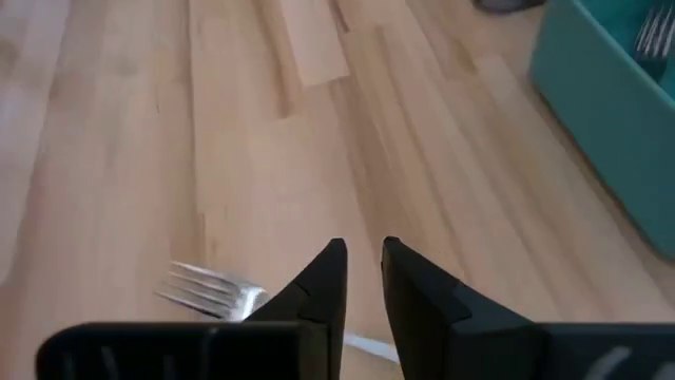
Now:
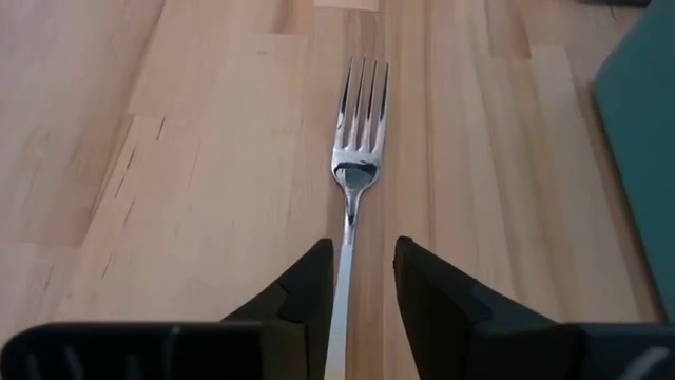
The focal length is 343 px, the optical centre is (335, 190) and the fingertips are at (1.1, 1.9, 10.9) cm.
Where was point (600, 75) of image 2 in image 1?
[533, 67]
